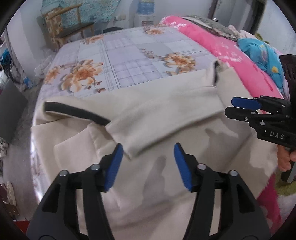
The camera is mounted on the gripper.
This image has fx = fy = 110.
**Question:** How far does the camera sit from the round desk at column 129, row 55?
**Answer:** about 28.4 cm

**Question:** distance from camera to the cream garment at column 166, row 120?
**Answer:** about 14.6 cm

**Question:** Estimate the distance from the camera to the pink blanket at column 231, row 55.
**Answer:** about 31.5 cm

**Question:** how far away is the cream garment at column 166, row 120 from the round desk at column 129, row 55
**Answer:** about 24.0 cm

